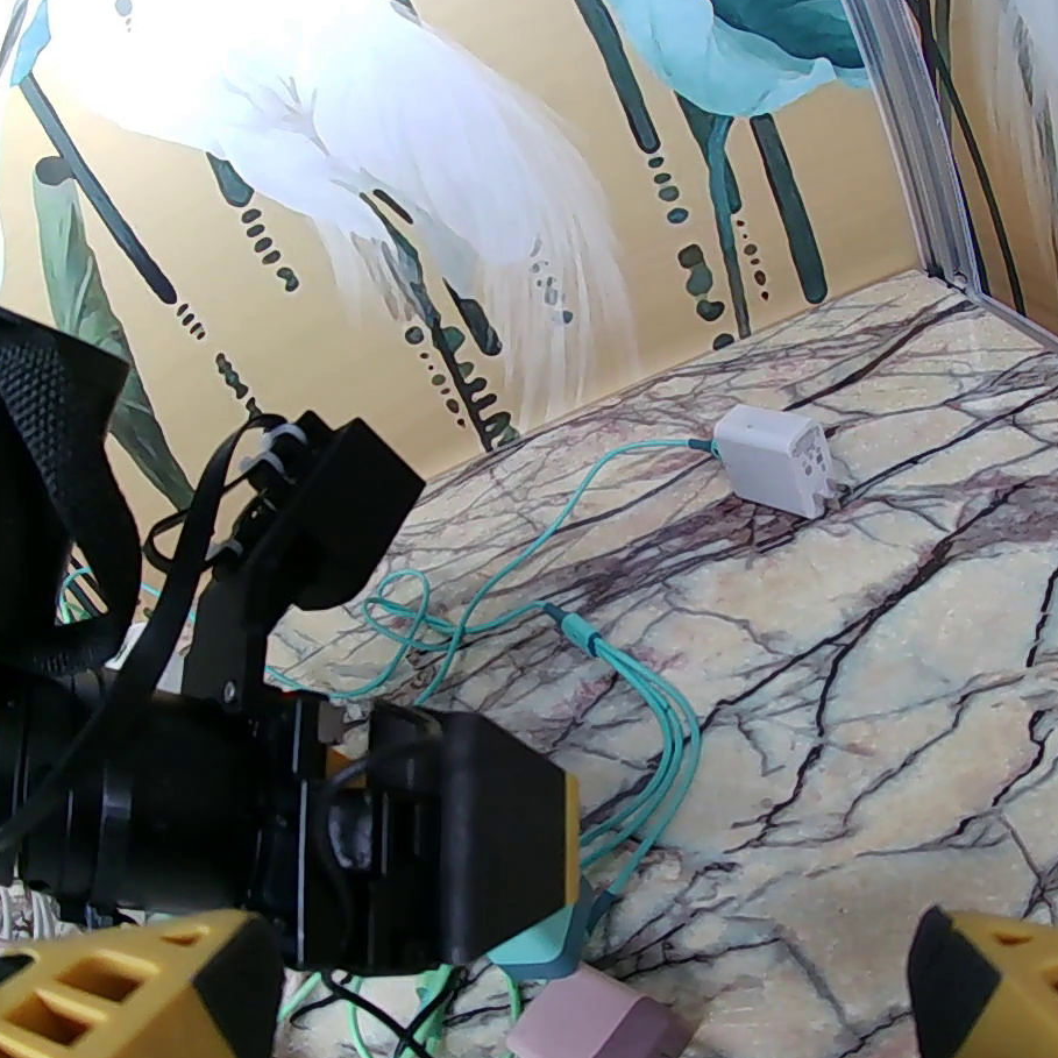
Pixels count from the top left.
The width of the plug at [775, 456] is 6 cm.
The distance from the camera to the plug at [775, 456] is 37 cm.
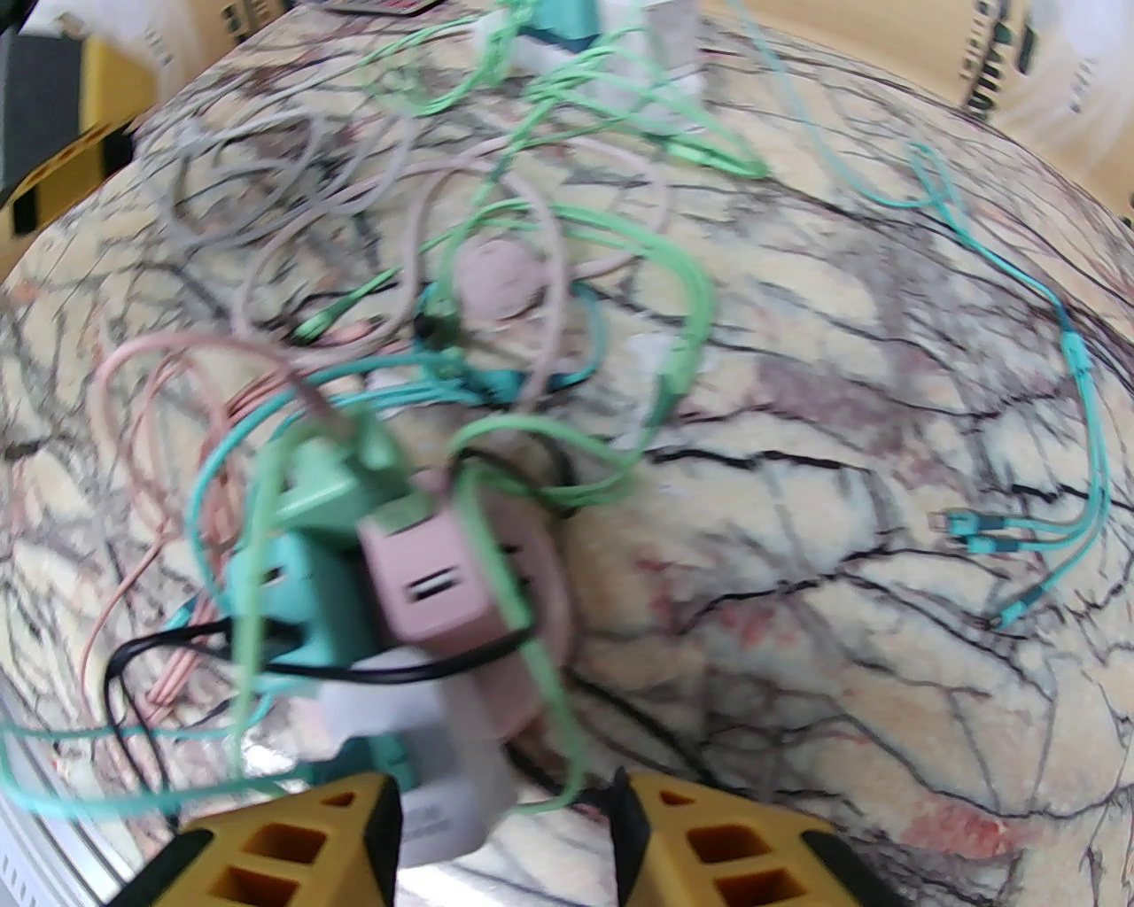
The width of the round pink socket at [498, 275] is 4 cm.
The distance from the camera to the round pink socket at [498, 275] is 24 cm.
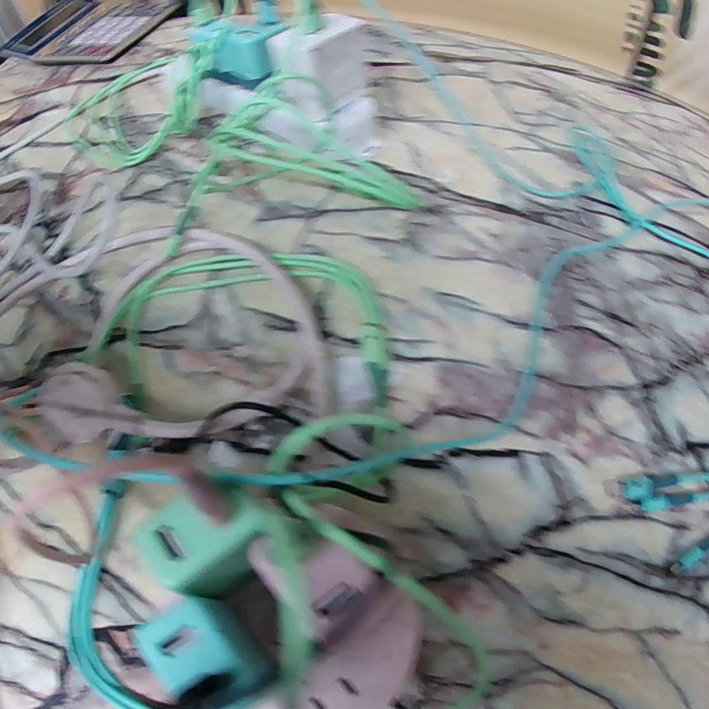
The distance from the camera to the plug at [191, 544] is 17 cm.
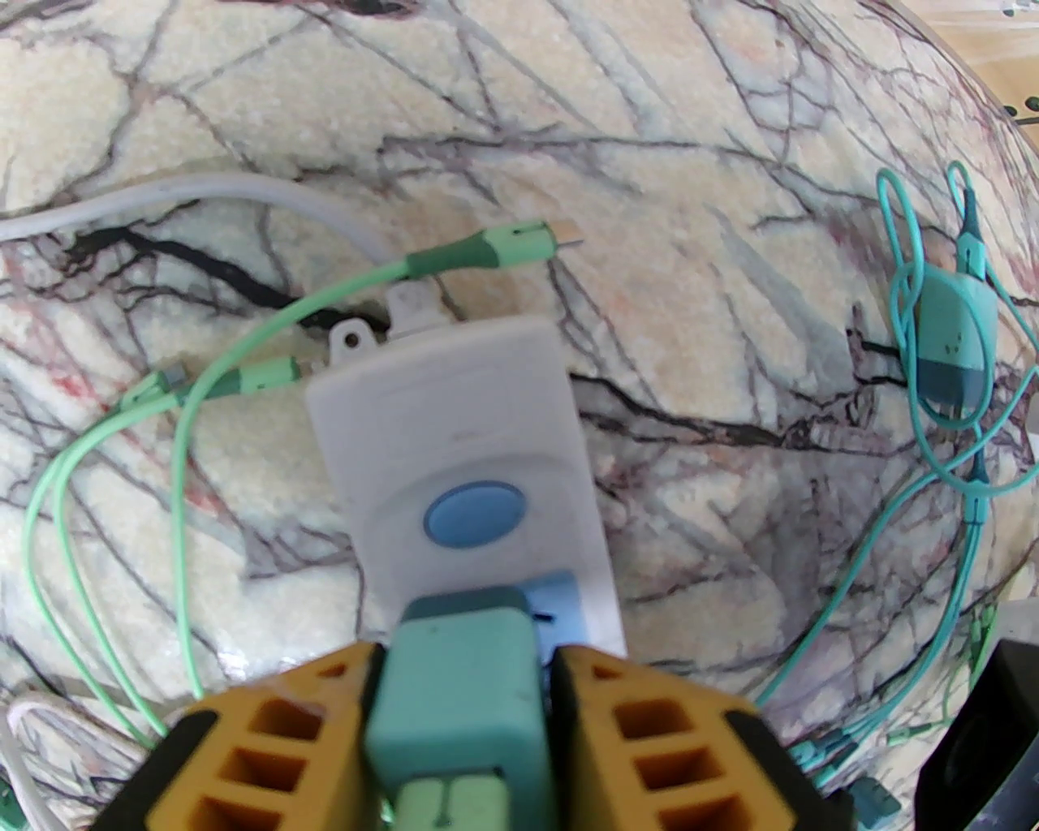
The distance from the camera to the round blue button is 11 cm.
